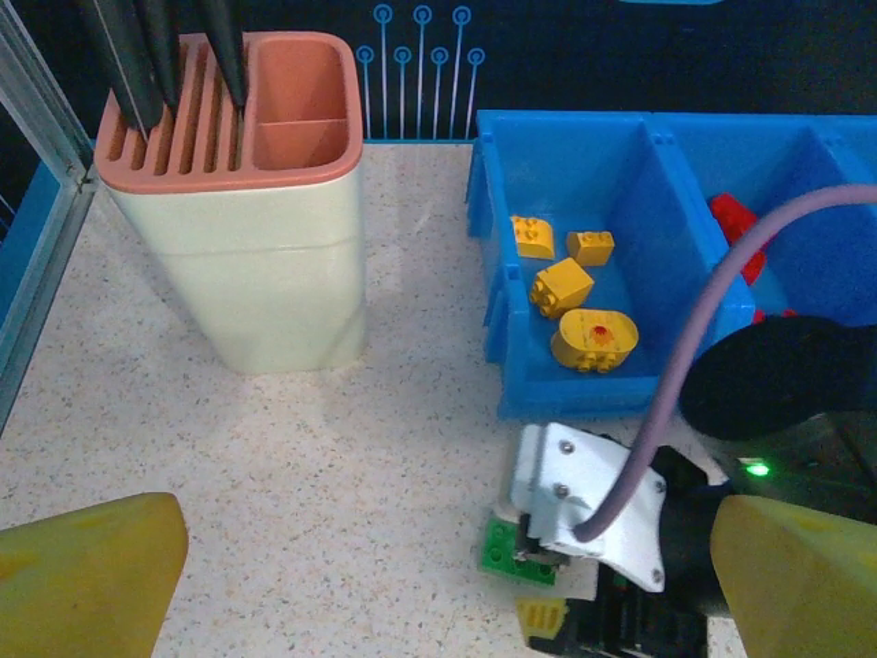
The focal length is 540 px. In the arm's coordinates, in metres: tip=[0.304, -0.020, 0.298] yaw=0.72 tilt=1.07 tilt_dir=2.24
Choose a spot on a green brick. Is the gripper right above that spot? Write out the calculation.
Green brick: at (498, 555)
Where the gripper would land: (404, 642)
Error right in the picture ≈ 0.057 m
Error up in the picture ≈ 0.048 m
Picture right, in the arm's axes = (cos(yaw), sin(yaw)) = (cos(0.72), sin(0.72)) = (0.752, 0.659)
Picture up, in the arm's axes = (-sin(yaw), cos(yaw)) = (-0.659, 0.752)
Move = error right · picture right + error up · picture up = 0.057 · (0.752, 0.659) + 0.048 · (-0.659, 0.752) = (0.011, 0.074) m
New position = tip + move = (0.304, -0.020) + (0.011, 0.074) = (0.315, 0.054) m
Distance to move = √(0.011² + 0.074²) = 0.075 m
Lined up (within 0.02 m)? 0.075 ≥ 0.02, so no
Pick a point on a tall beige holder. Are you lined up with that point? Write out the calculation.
Tall beige holder: at (248, 211)
Where the gripper would land: (404, 642)
Error right in the picture ≈ -0.092 m
Error up in the picture ≈ 0.175 m
Picture right, in the arm's axes = (cos(yaw), sin(yaw)) = (cos(0.72), sin(0.72)) = (0.752, 0.659)
Picture up, in the arm's axes = (-sin(yaw), cos(yaw)) = (-0.659, 0.752)
Move = error right · picture right + error up · picture up = -0.092 · (0.752, 0.659) + 0.175 · (-0.659, 0.752) = (-0.185, 0.071) m
New position = tip + move = (0.304, -0.020) + (-0.185, 0.071) = (0.119, 0.051) m
Distance to move = √((-0.185)² + 0.071²) = 0.198 m
Lined up (within 0.02 m)? 0.198 ≥ 0.02, so no
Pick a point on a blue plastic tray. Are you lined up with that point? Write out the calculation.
Blue plastic tray: at (632, 174)
Where the gripper would land: (404, 642)
Error right in the picture ≈ 0.178 m
Error up in the picture ≈ 0.348 m
Picture right, in the arm's axes = (cos(yaw), sin(yaw)) = (cos(0.72), sin(0.72)) = (0.752, 0.659)
Picture up, in the arm's axes = (-sin(yaw), cos(yaw)) = (-0.659, 0.752)
Move = error right · picture right + error up · picture up = 0.178 · (0.752, 0.659) + 0.348 · (-0.659, 0.752) = (-0.095, 0.379) m
New position = tip + move = (0.304, -0.020) + (-0.095, 0.379) = (0.209, 0.359) m
Distance to move = √((-0.095)² + 0.379²) = 0.391 m
Lined up (within 0.02 m)? 0.391 ≥ 0.02, so no
